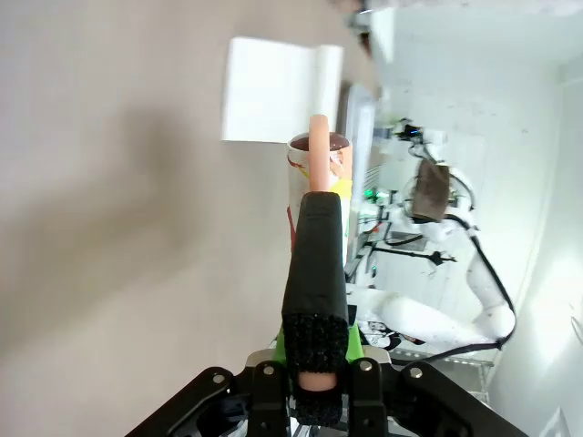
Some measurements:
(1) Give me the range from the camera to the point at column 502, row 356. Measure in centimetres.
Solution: 331.0
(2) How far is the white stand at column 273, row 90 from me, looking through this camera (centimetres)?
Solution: 31.1
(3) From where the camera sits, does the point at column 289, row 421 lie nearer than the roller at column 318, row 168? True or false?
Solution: True
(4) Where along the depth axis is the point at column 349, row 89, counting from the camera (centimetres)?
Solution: 66.4
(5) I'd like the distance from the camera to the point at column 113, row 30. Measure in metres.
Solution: 0.164
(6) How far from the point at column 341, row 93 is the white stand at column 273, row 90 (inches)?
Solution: 16.6
